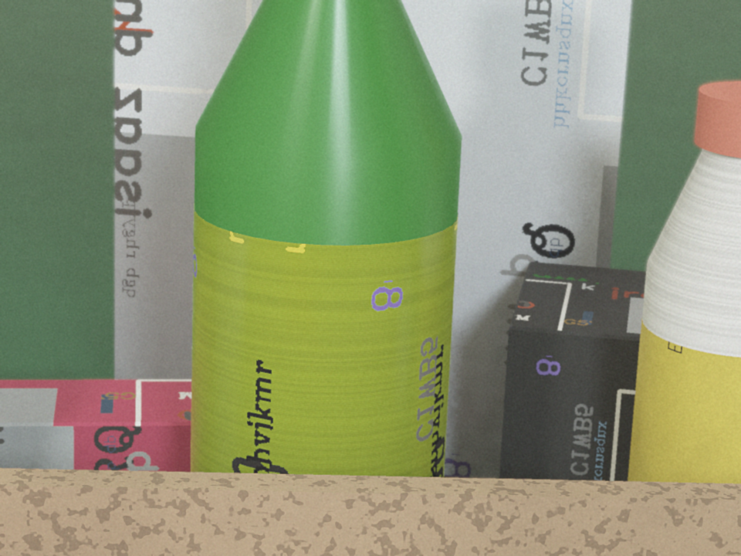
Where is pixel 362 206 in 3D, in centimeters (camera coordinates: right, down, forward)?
(-0.2, -1.6, 43.0)

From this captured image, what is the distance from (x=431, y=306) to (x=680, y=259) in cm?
6.2

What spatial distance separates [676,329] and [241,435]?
0.109m

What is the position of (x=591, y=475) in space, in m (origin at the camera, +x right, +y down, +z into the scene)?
(0.061, 0.054, 0.522)

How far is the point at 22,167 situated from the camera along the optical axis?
958mm

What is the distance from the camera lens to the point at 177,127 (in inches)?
22.74

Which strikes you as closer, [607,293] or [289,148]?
[289,148]

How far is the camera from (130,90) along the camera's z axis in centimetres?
57.6

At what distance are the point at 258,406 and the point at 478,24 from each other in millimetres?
162

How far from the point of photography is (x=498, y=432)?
59.2cm

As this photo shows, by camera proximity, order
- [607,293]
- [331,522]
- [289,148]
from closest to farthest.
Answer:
1. [331,522]
2. [289,148]
3. [607,293]

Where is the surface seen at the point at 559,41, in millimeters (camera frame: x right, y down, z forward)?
(55, -69, 555)

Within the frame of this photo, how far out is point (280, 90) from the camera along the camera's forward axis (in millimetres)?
431

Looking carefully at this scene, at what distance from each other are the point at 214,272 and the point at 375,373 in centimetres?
4.5

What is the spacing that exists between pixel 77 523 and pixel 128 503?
1.2 centimetres

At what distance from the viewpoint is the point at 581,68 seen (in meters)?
0.556

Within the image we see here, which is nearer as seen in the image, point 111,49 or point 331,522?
point 331,522

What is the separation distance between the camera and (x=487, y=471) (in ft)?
1.958

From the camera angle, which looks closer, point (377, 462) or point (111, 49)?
point (377, 462)

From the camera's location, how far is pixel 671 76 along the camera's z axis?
49.70 inches

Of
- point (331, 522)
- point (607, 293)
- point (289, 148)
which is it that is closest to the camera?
point (331, 522)

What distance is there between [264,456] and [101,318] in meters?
0.299

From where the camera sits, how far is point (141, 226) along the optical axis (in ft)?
1.930
